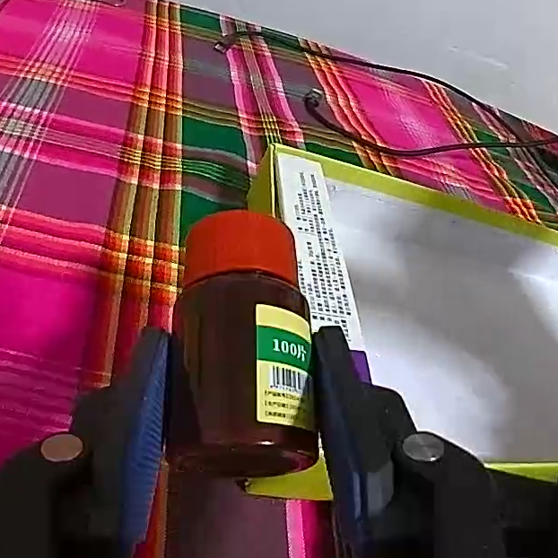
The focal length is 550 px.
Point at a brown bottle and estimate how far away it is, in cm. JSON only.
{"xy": [242, 358], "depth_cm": 10.1}
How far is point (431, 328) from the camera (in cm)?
23.2
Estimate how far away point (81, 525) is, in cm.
6.5
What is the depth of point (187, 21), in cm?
45.8
